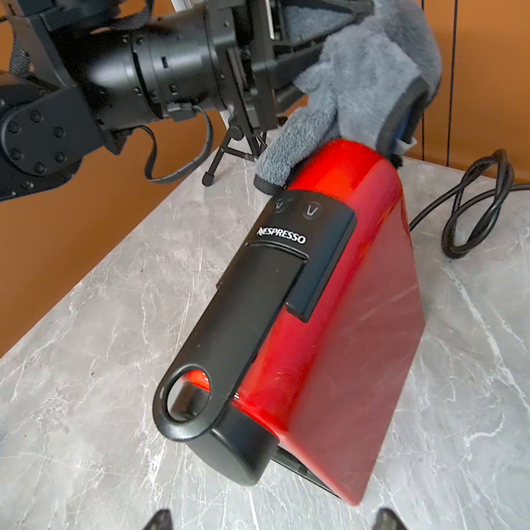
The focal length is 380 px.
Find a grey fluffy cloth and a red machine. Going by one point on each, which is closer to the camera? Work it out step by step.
Grey fluffy cloth: pixel (369, 85), depth ≈ 22.3 cm
Red machine: pixel (283, 381), depth ≈ 18.0 cm
Comparison: 18.0 < 22.3
Answer: red machine
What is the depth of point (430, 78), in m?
0.236
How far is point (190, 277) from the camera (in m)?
0.529
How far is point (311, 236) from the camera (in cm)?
20.3
